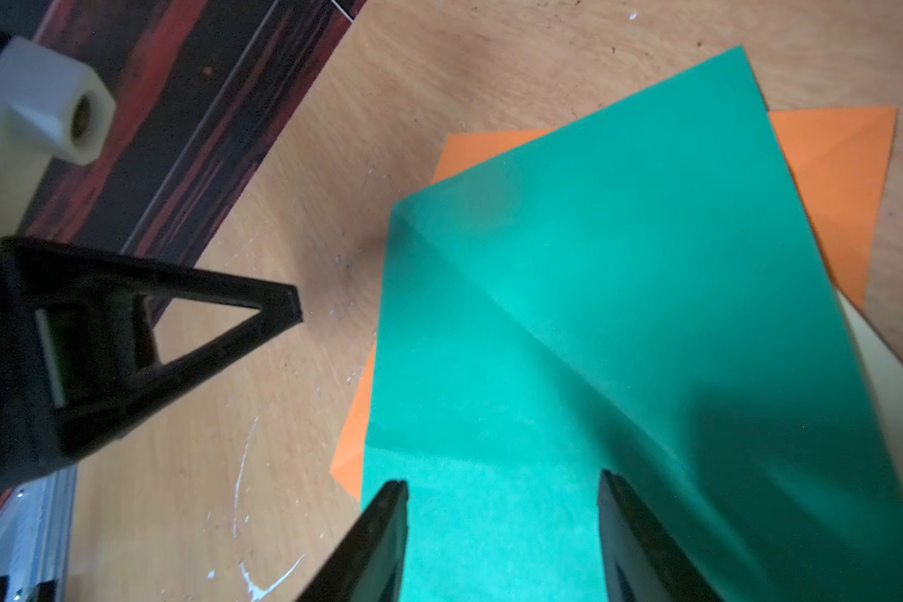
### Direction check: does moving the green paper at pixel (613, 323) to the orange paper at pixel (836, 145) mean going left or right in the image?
right

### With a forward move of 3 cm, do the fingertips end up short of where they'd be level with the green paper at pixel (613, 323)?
yes

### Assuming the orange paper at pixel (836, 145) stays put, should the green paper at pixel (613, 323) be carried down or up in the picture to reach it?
up

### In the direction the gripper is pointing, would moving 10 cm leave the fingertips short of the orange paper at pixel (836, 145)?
no

